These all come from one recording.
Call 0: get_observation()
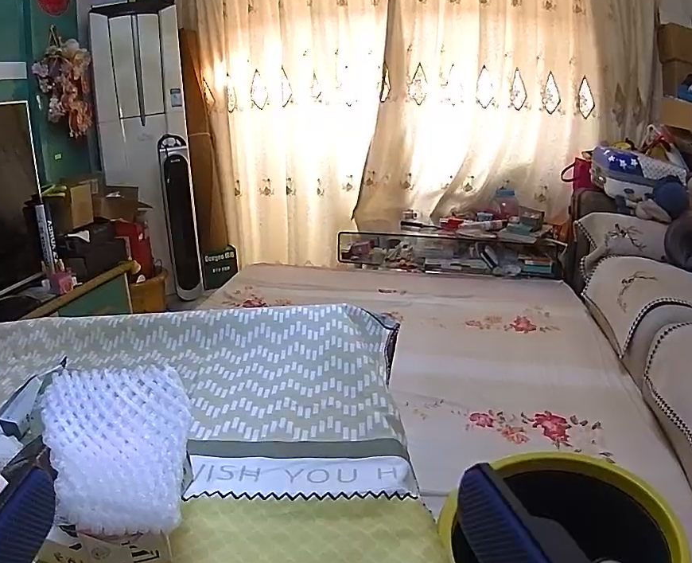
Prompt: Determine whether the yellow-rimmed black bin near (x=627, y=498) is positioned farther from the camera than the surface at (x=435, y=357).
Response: no

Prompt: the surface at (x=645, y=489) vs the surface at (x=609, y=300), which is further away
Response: surface at (x=609, y=300)

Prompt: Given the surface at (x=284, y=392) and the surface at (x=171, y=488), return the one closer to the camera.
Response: surface at (x=171, y=488)

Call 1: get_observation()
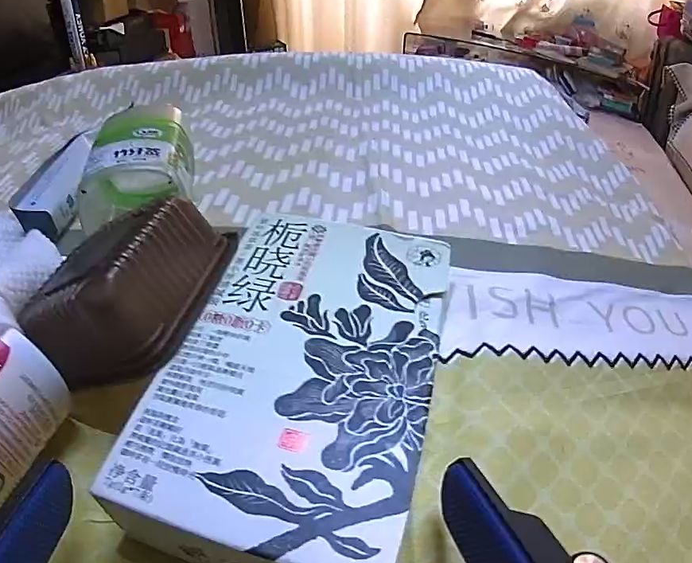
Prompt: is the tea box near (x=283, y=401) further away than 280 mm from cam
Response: no

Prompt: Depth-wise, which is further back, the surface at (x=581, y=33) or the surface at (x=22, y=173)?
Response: surface at (x=581, y=33)

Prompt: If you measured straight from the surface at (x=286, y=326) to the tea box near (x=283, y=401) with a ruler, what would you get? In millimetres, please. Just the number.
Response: 25

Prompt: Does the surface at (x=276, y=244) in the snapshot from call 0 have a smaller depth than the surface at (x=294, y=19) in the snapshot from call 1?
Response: no

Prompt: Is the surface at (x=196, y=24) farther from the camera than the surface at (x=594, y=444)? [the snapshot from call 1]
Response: yes

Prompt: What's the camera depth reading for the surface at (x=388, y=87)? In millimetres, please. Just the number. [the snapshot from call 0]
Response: 2699

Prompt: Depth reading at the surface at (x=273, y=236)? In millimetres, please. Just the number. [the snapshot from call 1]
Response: 164

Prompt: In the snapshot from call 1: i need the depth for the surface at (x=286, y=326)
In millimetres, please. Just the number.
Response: 132

